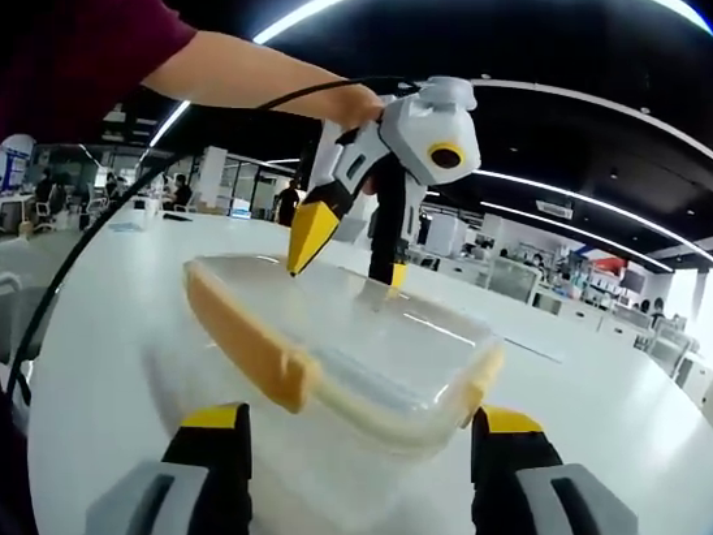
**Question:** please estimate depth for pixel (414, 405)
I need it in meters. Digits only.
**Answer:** 0.075

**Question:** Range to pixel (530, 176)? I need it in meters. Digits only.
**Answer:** 4.096

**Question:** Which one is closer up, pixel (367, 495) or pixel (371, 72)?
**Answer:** pixel (367, 495)

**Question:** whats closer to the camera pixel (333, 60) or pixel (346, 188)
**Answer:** pixel (346, 188)

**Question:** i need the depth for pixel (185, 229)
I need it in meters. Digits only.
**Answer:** 0.843

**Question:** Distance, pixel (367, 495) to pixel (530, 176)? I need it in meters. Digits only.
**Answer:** 5.389

